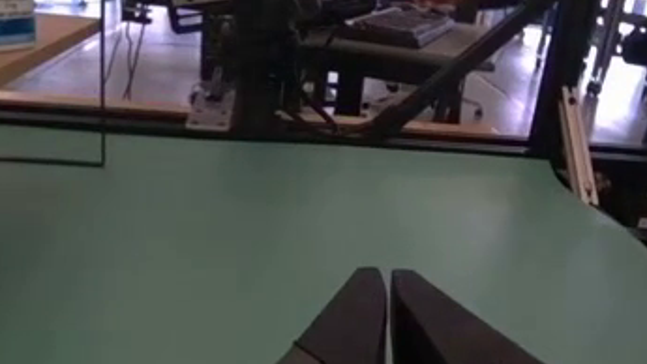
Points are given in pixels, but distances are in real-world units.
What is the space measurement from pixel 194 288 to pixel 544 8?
1.675 ft

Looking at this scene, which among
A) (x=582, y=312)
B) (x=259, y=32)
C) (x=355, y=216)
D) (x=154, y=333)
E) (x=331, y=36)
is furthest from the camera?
(x=331, y=36)

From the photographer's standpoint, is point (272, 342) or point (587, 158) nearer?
point (272, 342)

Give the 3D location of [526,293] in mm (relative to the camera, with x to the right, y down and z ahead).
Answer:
(156, 86, 463)

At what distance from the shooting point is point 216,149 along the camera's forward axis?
0.693 m

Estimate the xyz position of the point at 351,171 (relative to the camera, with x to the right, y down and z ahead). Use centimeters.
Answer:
(3.1, -1.1, 66.4)

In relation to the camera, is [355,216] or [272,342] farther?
[355,216]

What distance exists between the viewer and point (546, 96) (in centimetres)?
73.4

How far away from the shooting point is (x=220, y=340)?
0.372 metres

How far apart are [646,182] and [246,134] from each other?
509 mm

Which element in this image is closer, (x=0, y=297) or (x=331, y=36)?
(x=0, y=297)

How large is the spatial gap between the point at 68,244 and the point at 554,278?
38.3 cm

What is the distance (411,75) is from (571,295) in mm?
682

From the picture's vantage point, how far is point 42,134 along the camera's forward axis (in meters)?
0.681

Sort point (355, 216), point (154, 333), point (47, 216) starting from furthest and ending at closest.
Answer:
point (355, 216) > point (47, 216) > point (154, 333)

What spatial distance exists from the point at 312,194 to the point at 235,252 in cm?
13.9

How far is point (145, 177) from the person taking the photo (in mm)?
599

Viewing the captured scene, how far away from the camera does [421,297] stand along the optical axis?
0.092m

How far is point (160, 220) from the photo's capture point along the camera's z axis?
51.6 centimetres

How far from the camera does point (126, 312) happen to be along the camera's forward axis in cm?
39.2

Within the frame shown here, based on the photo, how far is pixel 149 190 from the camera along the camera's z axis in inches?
22.50

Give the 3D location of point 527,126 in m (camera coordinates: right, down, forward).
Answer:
(0.267, -0.072, 0.792)

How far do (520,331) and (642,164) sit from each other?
0.458 m
